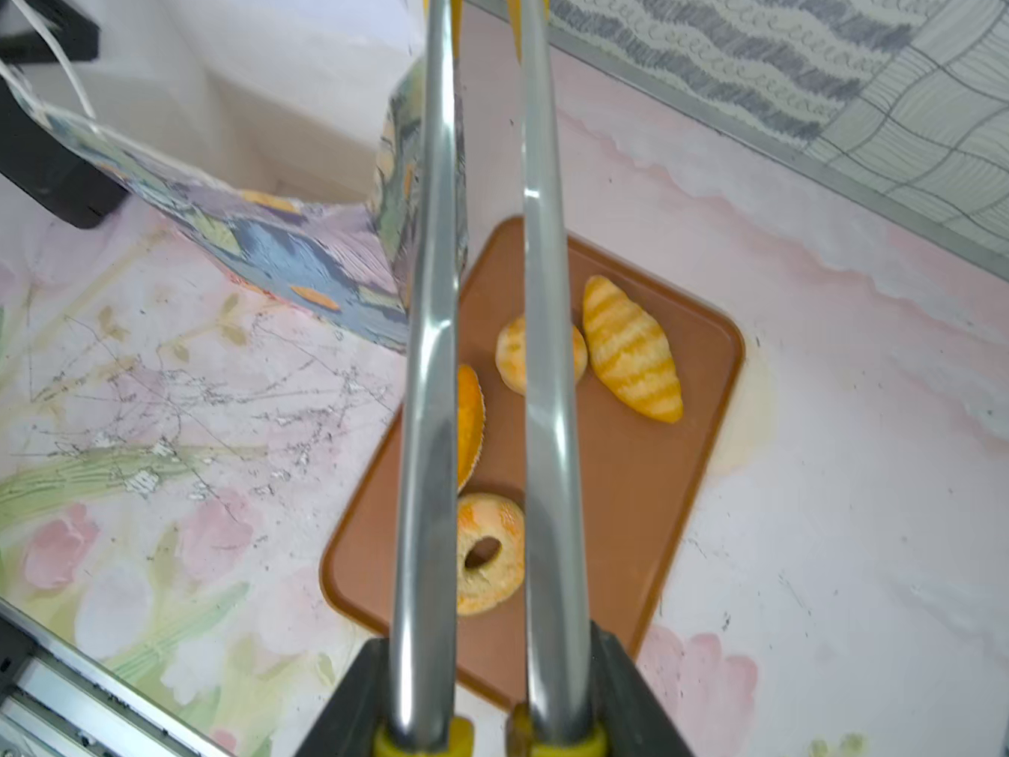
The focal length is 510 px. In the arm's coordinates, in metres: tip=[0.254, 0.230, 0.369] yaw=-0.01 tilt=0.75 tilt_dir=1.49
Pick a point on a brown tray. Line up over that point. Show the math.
Brown tray: at (643, 459)
Spot straight below the gripper: (459, 562)
Gap right in the image ≈ 0.166 m
Gap up in the image ≈ 0.085 m
Image right, in the arm's axes = (cos(yaw), sin(yaw)) = (cos(-0.01), sin(-0.01)) = (1.000, -0.010)
Image up, in the arm's axes = (-sin(yaw), cos(yaw)) = (0.010, 1.000)
Move = gap right × image right + gap up × image up = 0.166 × (1.000, -0.010) + 0.085 × (0.010, 1.000) = (0.167, 0.083) m
New position = tip + move = (0.254, 0.230) + (0.167, 0.083) = (0.421, 0.313) m
Distance to move = √(0.167² + 0.083²) = 0.186 m
Lined up before moving (within 0.02 m)? 0.186 ≥ 0.02, so no
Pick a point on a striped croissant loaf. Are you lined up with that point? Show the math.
Striped croissant loaf: at (633, 362)
Spot straight below the gripper: (459, 562)
Gap right in the image ≈ 0.145 m
Gap up in the image ≈ 0.156 m
Image right, in the arm's axes = (cos(yaw), sin(yaw)) = (cos(-0.01), sin(-0.01)) = (1.000, -0.010)
Image up, in the arm's axes = (-sin(yaw), cos(yaw)) = (0.010, 1.000)
Move = gap right × image right + gap up × image up = 0.145 × (1.000, -0.010) + 0.156 × (0.010, 1.000) = (0.147, 0.155) m
New position = tip + move = (0.254, 0.230) + (0.147, 0.155) = (0.401, 0.385) m
Distance to move = √(0.147² + 0.155²) = 0.214 m
Lined up (within 0.02 m)? 0.214 ≥ 0.02, so no
